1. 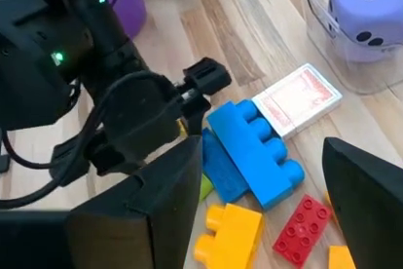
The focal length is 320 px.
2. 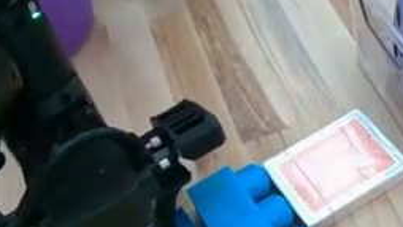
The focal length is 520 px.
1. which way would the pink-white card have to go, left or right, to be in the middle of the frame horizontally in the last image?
left
